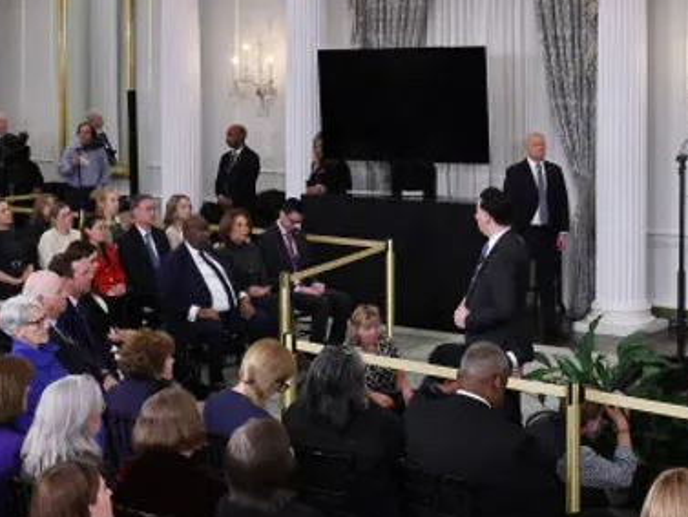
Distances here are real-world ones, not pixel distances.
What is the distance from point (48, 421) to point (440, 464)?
1.21 m

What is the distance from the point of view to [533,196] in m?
10.7

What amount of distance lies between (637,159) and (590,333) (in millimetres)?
4080

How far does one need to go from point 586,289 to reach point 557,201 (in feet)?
3.40

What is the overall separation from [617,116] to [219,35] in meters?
4.68

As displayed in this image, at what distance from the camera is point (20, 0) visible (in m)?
15.4

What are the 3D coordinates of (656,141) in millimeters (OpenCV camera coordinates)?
(2458, -920, 11032)

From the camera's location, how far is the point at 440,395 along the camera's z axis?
15.9 ft

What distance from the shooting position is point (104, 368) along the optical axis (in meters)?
7.72

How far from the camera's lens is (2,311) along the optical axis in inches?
244

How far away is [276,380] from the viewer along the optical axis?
508cm

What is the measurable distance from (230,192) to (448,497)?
866 cm

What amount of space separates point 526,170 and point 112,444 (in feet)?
19.5

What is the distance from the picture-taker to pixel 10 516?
4.71 metres

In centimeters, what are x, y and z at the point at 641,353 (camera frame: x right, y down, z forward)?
(140, 44, 668)

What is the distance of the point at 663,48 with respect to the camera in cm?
1095

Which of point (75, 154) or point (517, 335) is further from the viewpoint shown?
point (75, 154)

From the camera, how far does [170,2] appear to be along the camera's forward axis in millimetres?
13488

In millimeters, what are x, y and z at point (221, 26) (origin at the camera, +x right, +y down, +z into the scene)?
(-1194, -2275, 13833)
